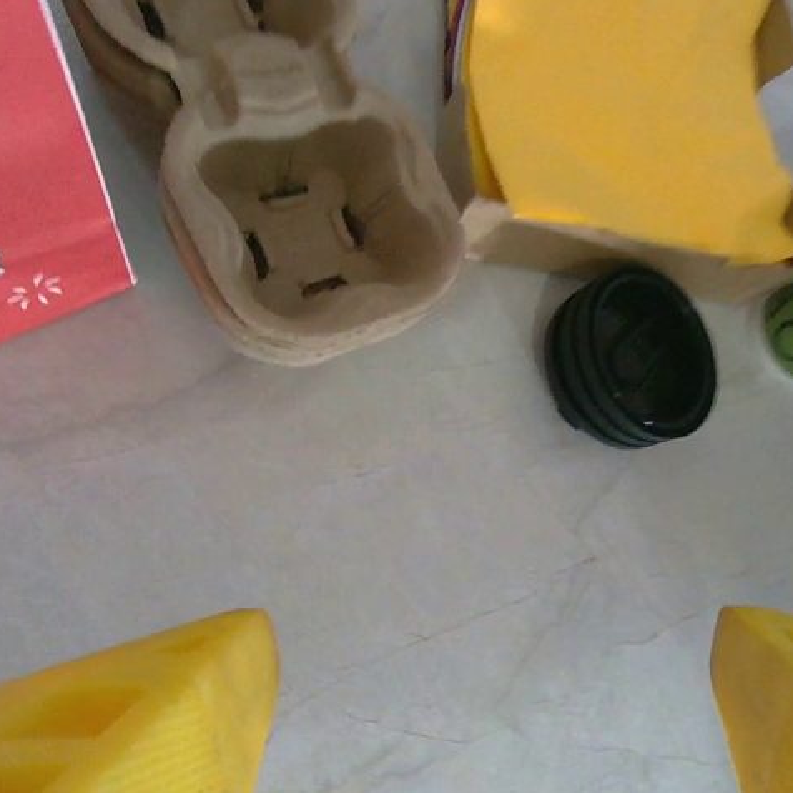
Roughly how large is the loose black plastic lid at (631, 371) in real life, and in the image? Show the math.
Actual size ≈ 8.4 cm
Edge pixels: (600, 276), (656, 443)
Size in pixels = √((656 - 600)² + (443 - 276)²) = 176 px
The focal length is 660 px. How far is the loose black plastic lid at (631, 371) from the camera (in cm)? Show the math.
Distance = focal length · actual size / size in pixels = 660 · 8.4 / 176 = 31.5 cm
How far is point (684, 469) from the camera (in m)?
0.373
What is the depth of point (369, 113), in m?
0.269
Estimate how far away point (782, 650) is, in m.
0.074
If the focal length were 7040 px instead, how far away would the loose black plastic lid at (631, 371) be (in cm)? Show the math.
Distance = focal length · actual size / size in pixels = 7040 · 8.4 / 176 = 336.0 cm
